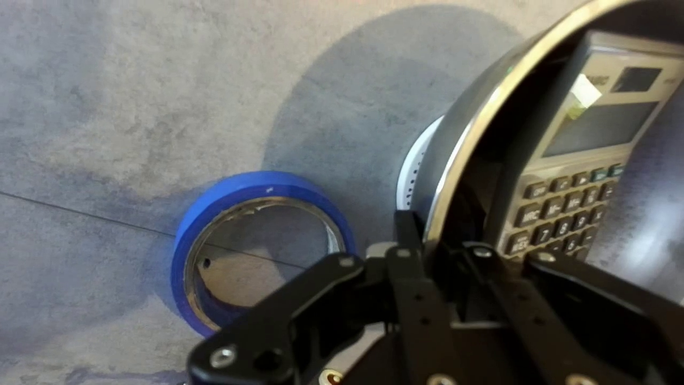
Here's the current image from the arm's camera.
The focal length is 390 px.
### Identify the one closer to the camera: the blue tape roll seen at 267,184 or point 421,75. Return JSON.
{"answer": "blue tape roll seen at 267,184"}

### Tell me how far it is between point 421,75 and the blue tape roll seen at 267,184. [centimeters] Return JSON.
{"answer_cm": 10.8}

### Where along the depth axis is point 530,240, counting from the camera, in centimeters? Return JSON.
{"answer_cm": 18.9}

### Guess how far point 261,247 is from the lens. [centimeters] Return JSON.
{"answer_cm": 22.7}

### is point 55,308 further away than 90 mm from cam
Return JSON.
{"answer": true}

